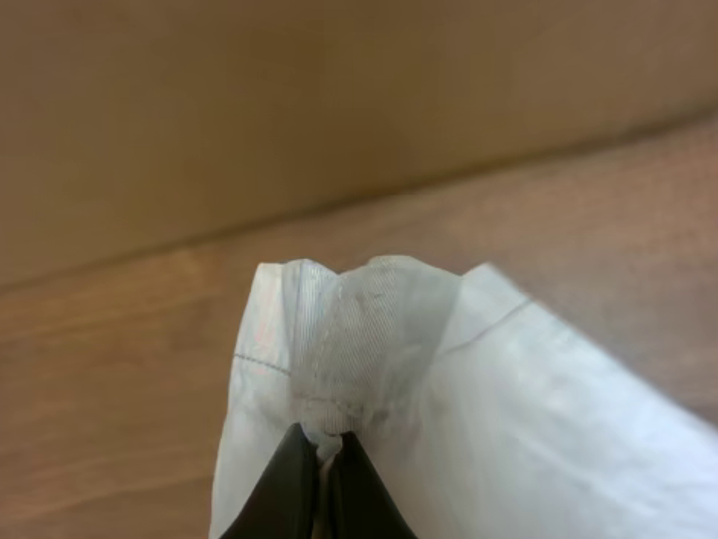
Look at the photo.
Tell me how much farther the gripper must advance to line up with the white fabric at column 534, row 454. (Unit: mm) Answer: 128 millimetres
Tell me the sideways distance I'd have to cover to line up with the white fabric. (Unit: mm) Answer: right 115 millimetres
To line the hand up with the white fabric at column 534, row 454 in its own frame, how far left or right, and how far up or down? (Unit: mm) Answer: right 115 millimetres and down 134 millimetres
